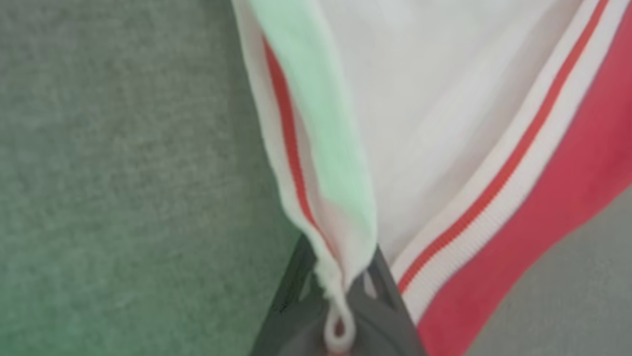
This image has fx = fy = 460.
Q: Distance of pixel (62, 350) from the lens?
A. 2 inches
B. 3 inches
A: B
Q: At what distance from the camera does pixel (1, 188) appear?
A. 2 inches
B. 3 inches
A: B
Q: How far is pixel (62, 350) from pixel (86, 218)?
A: 1 inch
Q: Give me the range from the camera to pixel (210, 139).
A. 7 inches
B. 2 inches
C. 4 inches
D. 12 inches
A: C
Q: camera to pixel (86, 218) distance pls
A. 2 inches
B. 3 inches
A: B
Q: Depth to pixel (255, 206), please.
A. 2 inches
B. 4 inches
C. 7 inches
D. 1 inch
A: B
Q: Taking 2 inches as the threshold, is pixel (40, 267) beyond it from the camera?
A. No
B. Yes
A: B
